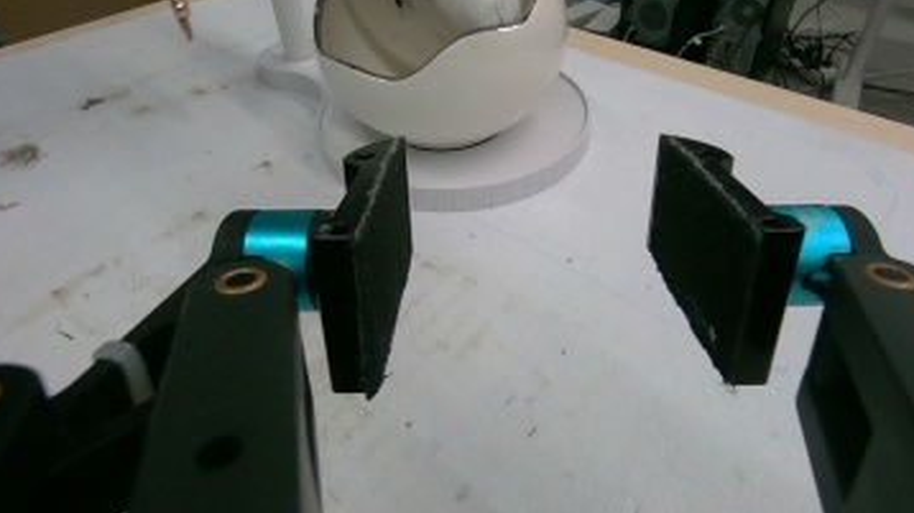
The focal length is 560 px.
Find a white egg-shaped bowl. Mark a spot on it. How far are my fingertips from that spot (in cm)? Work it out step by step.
Where the fingertips would meet: pixel (530, 243), depth ~ 11.2 cm
White egg-shaped bowl: pixel (440, 90), depth ~ 25.8 cm
Forward = object depth - fingertip depth = 25.8 - 11.2 = 14.6 cm
Right of the fingertips ~ -3.0 cm
Down from the fingertips ~ -6.3 cm
Total distance = sqrt(forward**2 + right**2 + down**2) = sqrt(14.6**2 + (-3.0)**2 + (-6.3)**2) = 16.2 cm
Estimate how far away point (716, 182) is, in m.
0.088
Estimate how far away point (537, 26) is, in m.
0.261
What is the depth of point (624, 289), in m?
0.247
